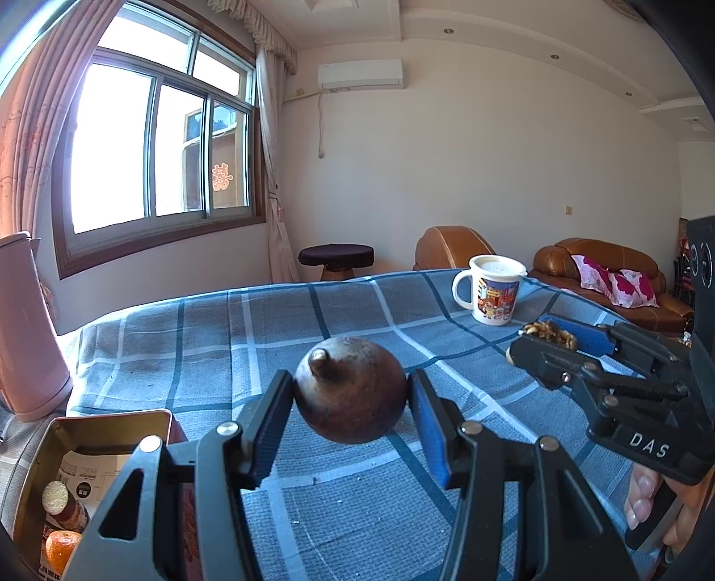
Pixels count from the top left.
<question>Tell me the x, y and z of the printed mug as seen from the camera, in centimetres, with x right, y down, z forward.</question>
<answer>21.9, -4.6, 36.9</answer>
